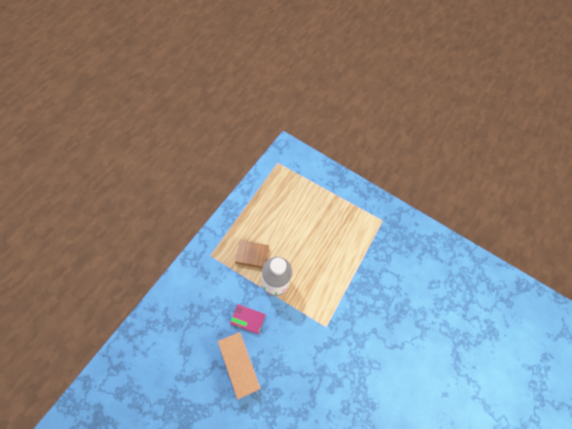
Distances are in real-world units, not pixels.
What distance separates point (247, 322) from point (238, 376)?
0.106 metres

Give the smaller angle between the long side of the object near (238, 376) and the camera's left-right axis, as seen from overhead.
67°

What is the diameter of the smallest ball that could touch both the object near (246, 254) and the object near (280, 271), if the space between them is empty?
0.008 metres

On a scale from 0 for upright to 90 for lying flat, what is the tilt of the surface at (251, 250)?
90°

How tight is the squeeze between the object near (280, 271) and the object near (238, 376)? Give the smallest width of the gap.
0.100 metres

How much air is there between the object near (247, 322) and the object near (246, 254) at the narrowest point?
0.088 metres

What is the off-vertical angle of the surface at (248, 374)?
90°

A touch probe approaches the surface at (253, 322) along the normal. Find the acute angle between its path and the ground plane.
90°

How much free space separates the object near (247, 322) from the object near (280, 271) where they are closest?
0.043 metres

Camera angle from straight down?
25°

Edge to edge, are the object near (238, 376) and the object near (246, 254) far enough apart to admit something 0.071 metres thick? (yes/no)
yes

